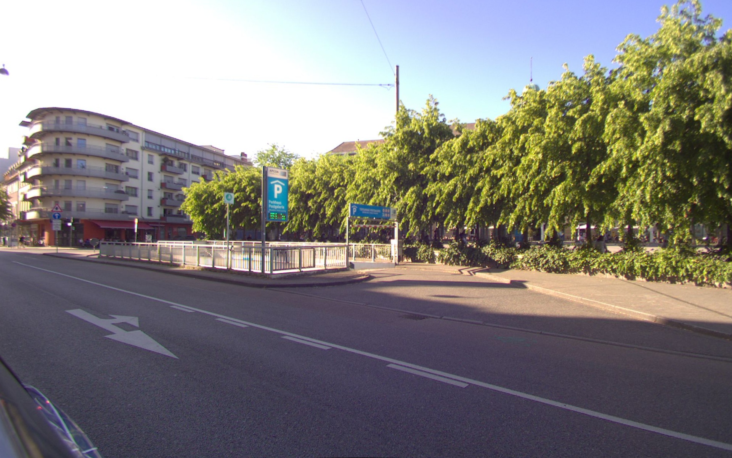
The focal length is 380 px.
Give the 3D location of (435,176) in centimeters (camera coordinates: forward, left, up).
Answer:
(1902, -379, 248)

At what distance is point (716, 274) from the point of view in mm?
10501

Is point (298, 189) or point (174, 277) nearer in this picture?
point (174, 277)

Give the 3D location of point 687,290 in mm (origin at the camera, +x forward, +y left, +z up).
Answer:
(10095, -8682, -1610)

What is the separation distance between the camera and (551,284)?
1146 centimetres

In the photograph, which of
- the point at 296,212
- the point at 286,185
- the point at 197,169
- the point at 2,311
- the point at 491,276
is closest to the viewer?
the point at 2,311

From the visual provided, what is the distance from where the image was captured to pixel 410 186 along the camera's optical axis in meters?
19.8

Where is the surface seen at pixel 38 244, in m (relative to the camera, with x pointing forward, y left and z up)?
(51.54, 43.63, -2.26)

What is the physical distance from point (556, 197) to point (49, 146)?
207 feet

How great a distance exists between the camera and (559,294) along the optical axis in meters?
10.0

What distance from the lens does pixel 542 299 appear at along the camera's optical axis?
9362 mm

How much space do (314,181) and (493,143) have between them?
565 inches

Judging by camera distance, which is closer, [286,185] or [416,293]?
[416,293]

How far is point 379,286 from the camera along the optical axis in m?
12.2

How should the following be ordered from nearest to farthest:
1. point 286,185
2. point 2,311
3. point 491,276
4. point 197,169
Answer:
1. point 2,311
2. point 491,276
3. point 286,185
4. point 197,169

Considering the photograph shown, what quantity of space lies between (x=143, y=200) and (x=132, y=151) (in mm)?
7530

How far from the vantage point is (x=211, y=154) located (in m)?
76.5

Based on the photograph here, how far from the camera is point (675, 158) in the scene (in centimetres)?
1032

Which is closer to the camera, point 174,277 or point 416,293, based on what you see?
point 416,293

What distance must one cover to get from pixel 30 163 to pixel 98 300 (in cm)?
6502

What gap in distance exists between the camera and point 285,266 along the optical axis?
13.9 m

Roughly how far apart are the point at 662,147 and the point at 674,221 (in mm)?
2527

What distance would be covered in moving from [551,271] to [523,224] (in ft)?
12.4
